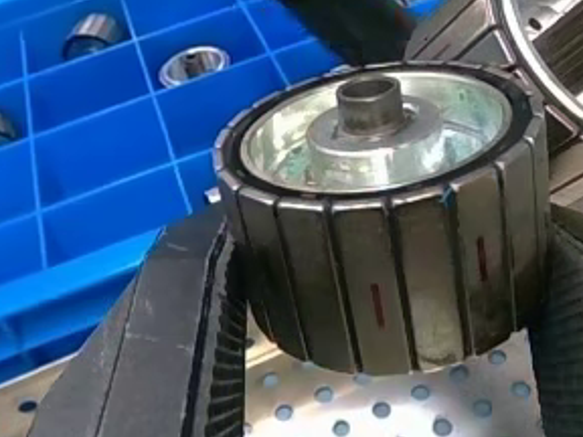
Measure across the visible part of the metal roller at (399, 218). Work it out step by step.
Physical size ≈ 3.3 cm
Endpoints: (234, 236), (546, 202)
Size in pixels = sqrt((546 - 234)^2 + (236 - 202)^2) = 314 px
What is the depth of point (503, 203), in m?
0.08
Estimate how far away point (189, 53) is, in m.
0.38
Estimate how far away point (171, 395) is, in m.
0.06
